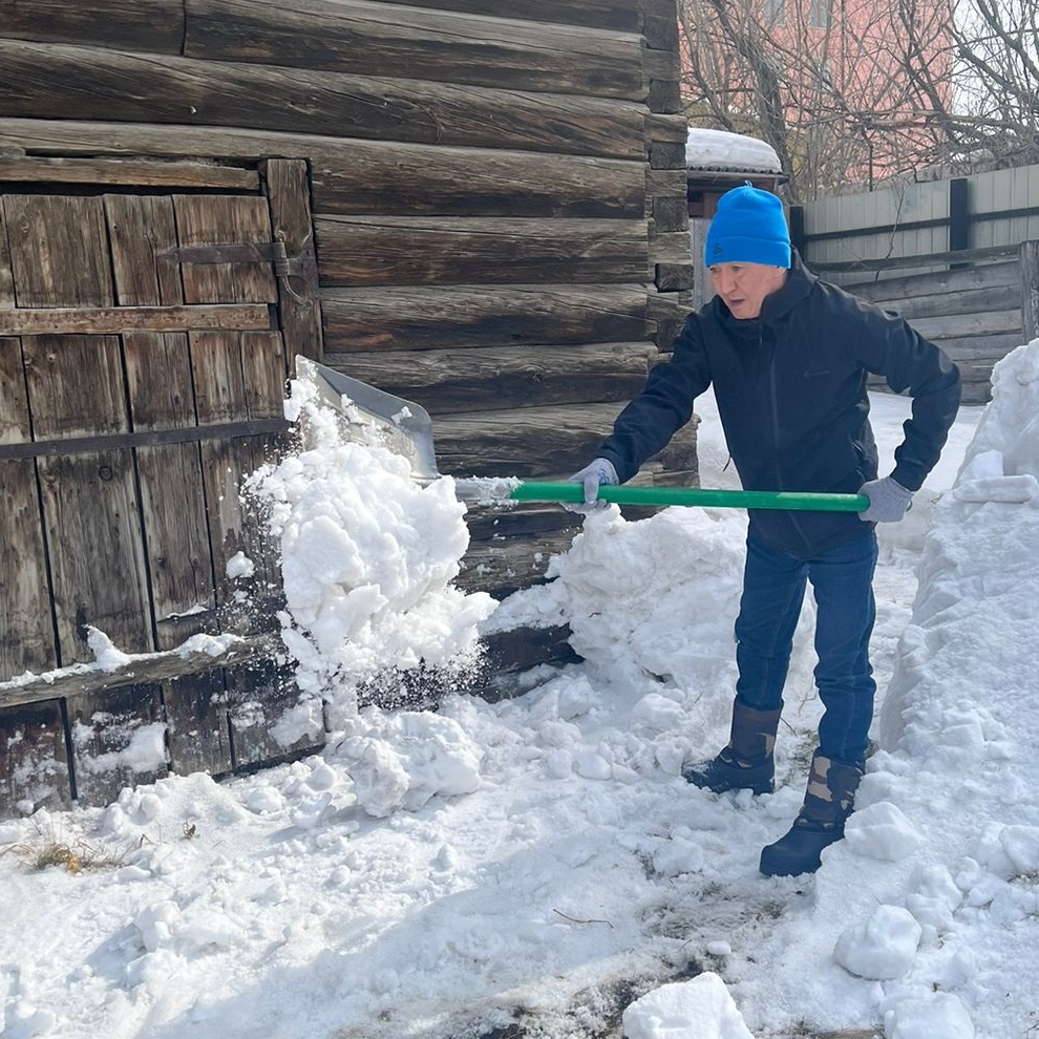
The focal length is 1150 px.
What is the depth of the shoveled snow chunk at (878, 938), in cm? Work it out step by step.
Opposite edges: (836, 943), (919, 942)
True size ≈ 19.3 cm
Size in pixels = √((919 - 836)² + (943 - 942)²) = 83 px
Distance = focal length · true size / size in pixels = 1150 · 19.3 / 83 = 267.4 cm
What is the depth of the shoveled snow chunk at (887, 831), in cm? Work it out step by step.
Opposite edges: (844, 837), (921, 837)
True size ≈ 20.1 cm
Size in pixels = 921 - 844 = 77 px
Distance = focal length · true size / size in pixels = 1150 · 20.1 / 77 = 300.2 cm
